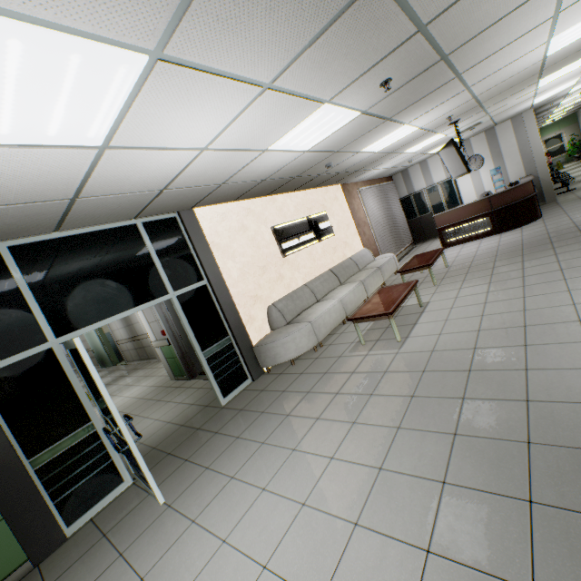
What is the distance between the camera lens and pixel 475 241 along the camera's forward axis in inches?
366

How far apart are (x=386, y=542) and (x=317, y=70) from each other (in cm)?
357

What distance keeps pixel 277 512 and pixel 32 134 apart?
3.31 meters

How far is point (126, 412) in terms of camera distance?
6.53 meters

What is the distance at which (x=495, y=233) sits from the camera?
8.93 metres

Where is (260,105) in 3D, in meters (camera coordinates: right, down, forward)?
(-0.27, -1.69, 2.65)

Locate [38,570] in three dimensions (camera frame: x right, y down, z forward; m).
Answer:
(-2.50, 2.78, 2.89)

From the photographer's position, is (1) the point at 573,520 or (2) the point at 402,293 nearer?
(1) the point at 573,520

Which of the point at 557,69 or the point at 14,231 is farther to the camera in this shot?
the point at 557,69

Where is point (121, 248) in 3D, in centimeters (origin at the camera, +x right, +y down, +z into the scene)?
(-247, -61, 423)

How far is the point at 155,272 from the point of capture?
14.9ft

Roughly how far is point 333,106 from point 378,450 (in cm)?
363

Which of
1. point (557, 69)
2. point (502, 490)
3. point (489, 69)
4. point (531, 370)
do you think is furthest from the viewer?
point (557, 69)

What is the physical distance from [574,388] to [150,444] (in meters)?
5.31

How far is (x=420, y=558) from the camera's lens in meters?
1.74

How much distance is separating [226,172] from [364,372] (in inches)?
134

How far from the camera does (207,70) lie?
6.41 ft

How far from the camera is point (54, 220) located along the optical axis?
329cm

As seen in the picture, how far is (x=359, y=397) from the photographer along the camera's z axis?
358 centimetres

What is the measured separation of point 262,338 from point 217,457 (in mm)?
2364

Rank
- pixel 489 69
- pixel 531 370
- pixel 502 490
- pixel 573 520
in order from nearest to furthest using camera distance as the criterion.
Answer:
1. pixel 573 520
2. pixel 502 490
3. pixel 531 370
4. pixel 489 69

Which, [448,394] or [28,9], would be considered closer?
[28,9]

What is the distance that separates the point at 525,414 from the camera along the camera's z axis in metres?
2.41
